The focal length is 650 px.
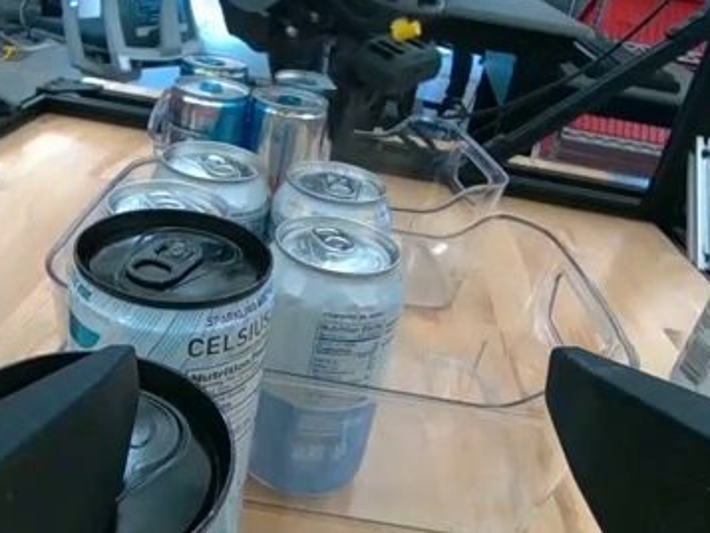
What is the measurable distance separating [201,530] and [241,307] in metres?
0.07

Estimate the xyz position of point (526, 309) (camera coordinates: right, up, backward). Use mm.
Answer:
(138, -35, -542)

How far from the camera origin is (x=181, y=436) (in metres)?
0.12

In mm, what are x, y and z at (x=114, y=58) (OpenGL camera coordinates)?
(-1122, 969, -2905)

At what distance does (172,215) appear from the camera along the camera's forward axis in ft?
0.64

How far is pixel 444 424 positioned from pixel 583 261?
1.059 feet

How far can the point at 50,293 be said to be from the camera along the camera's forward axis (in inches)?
16.95

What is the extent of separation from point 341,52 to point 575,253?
0.34 meters

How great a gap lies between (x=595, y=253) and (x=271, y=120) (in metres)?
0.39

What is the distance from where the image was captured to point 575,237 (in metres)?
0.70

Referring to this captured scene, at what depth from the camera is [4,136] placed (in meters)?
0.66

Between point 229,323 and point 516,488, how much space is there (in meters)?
0.25

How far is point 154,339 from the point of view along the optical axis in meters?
0.16

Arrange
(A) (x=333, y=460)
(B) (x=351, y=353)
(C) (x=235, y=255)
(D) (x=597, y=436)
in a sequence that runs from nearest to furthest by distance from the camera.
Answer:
(D) (x=597, y=436) < (C) (x=235, y=255) < (B) (x=351, y=353) < (A) (x=333, y=460)

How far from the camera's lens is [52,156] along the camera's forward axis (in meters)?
0.64

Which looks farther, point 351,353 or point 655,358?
point 655,358

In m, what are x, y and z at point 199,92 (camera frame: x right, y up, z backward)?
(-0.102, 0.114, -0.416)

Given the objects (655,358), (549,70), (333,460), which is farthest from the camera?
(549,70)

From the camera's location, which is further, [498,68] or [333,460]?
[498,68]

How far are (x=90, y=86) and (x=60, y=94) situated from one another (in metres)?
0.05

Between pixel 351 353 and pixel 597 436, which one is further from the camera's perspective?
pixel 351 353

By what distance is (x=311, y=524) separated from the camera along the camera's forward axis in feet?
1.01

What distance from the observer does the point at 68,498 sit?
7.6 centimetres
